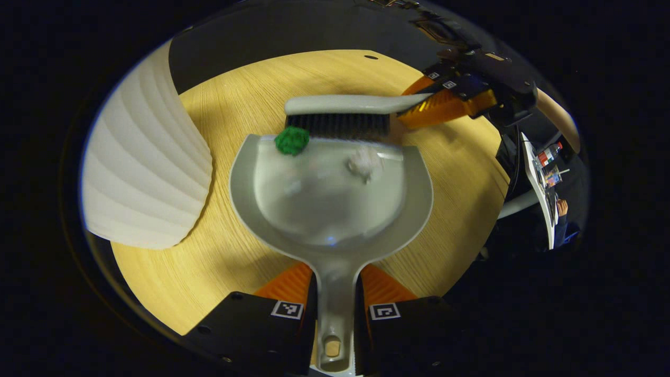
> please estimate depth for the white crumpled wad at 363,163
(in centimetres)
Looks like 17.0cm.
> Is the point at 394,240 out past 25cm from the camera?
nope
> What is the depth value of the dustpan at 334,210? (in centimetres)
16.6cm, roughly.
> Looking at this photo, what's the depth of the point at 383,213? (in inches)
It's about 6.6in away.
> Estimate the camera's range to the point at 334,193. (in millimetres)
The point at 334,193 sits about 172mm away.
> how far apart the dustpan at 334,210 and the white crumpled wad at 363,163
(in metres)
Somewhere around 0.062m.
